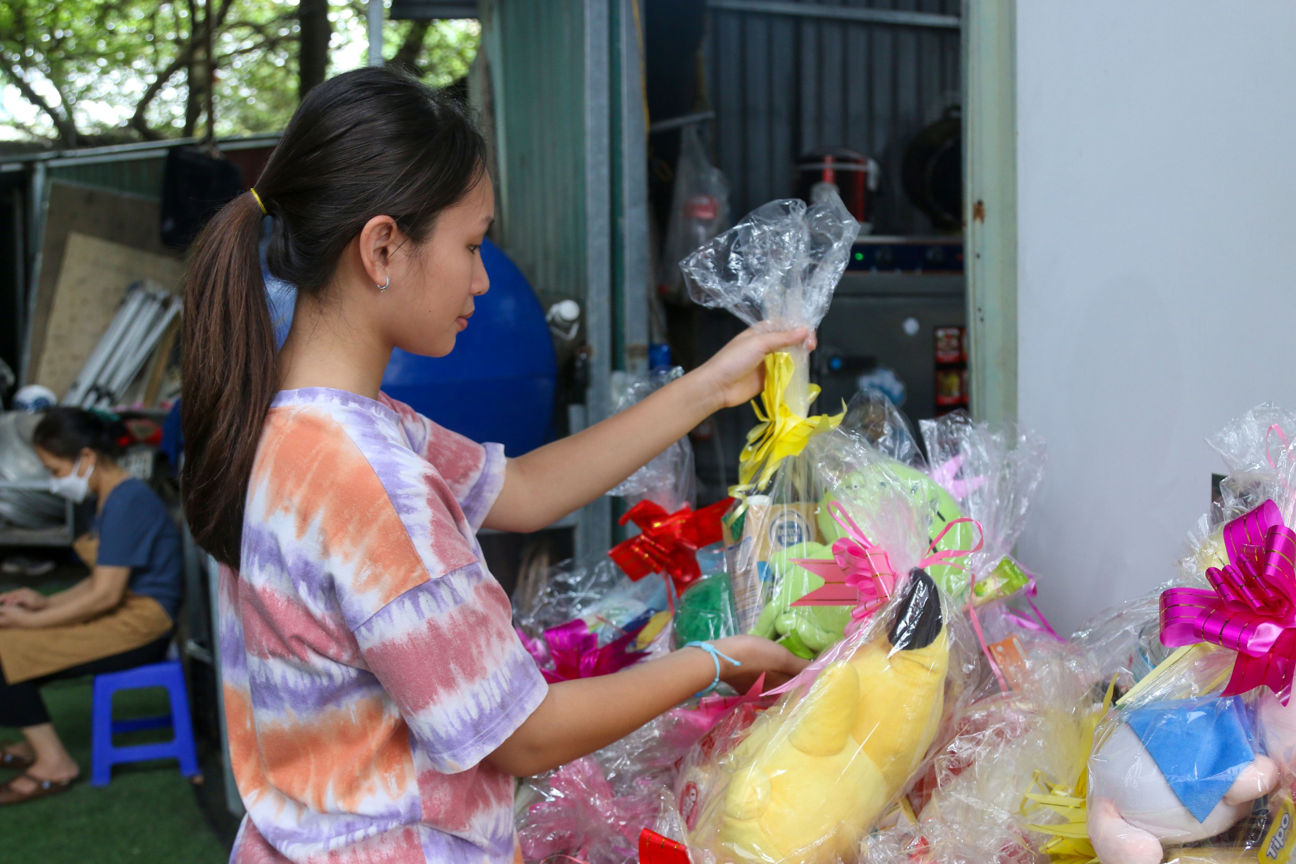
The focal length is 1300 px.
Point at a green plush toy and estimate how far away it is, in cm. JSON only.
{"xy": [924, 503], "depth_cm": 101.9}
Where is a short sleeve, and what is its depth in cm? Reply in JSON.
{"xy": [454, 666], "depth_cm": 81.8}
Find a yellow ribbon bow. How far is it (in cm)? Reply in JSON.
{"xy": [776, 427], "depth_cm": 108.6}
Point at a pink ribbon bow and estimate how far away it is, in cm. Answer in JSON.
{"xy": [866, 569], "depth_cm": 95.2}
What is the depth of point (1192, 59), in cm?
96.9
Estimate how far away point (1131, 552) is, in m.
1.063
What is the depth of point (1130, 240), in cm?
104.5
